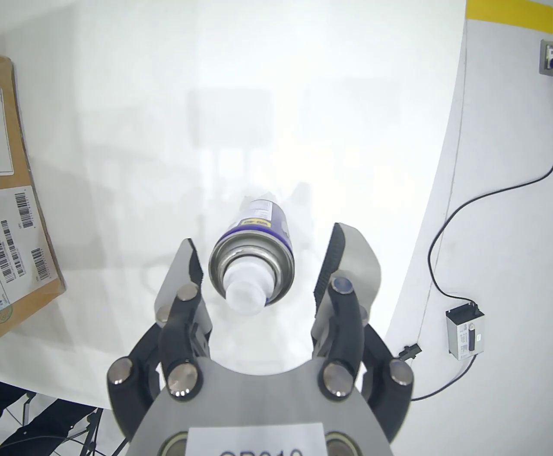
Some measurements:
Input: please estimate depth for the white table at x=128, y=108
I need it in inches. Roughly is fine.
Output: Maybe 6 inches.
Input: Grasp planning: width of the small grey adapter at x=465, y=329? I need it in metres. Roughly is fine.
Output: That'd be about 0.14 metres.
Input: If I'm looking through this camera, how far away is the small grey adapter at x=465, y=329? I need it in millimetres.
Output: 785 millimetres, roughly.
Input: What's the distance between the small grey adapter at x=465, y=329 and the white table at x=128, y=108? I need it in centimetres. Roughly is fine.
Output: That's roughly 121 centimetres.
